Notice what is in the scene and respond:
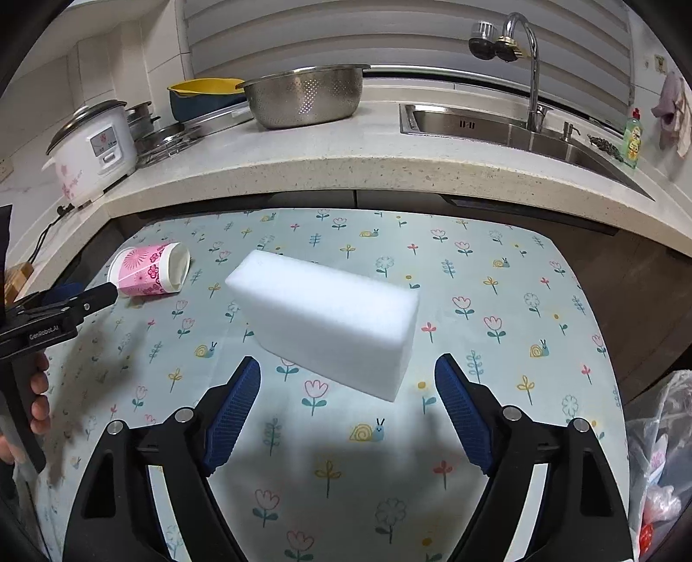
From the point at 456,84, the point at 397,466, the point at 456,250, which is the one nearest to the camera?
the point at 397,466

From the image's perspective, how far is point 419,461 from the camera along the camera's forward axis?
12.2 centimetres

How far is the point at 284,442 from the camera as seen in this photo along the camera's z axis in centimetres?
13.6

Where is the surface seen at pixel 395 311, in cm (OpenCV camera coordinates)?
(2.0, 0.8, 11.0)

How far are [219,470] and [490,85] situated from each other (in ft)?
3.338

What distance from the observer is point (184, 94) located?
457 millimetres

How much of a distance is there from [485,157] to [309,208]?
0.228 m

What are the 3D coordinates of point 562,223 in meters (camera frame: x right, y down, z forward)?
(0.285, -0.089, 0.263)

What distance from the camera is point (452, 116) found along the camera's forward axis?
0.581 meters

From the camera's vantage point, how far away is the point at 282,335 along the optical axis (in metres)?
0.146

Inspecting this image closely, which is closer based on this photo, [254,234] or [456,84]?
[254,234]

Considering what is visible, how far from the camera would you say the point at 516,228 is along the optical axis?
0.880 ft

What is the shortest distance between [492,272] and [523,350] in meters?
0.083

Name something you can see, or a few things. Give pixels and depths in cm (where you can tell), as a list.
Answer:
- white foam block (325, 324): 11.8 cm
- lined bin (662, 467)

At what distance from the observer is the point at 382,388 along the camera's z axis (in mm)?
139

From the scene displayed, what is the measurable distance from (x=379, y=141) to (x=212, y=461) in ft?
1.160

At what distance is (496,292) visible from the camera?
201 millimetres
